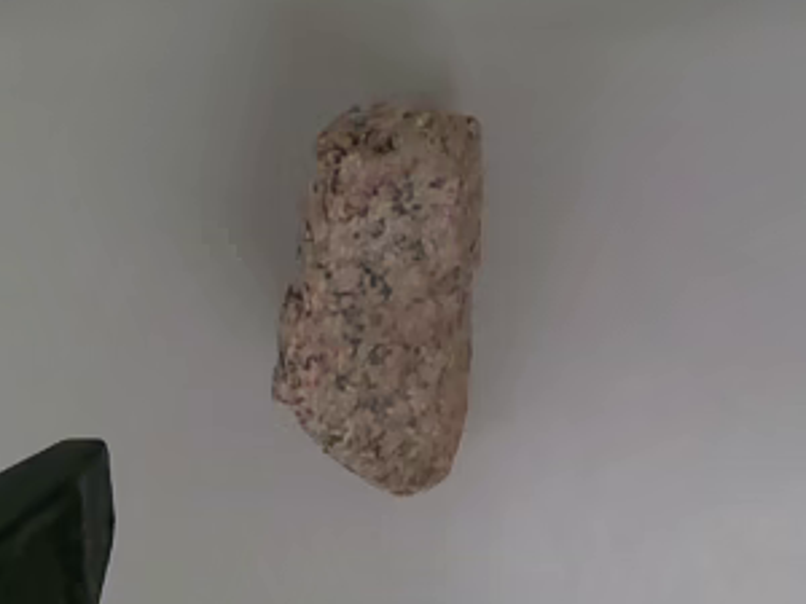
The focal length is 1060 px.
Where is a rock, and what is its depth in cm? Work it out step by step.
Pixel: (374, 336)
Endpoints: (363, 475), (395, 106)
Apparent size = sqrt((395 - 363)**2 + (475 - 106)**2) = 370 px
True size ~ 5.8 cm
Depth = focal length * true size / apparent size = 1060 * 5.8 / 370 = 16.6 cm
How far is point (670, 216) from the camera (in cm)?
18.4
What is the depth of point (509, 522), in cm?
20.2
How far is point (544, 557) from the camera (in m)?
0.203
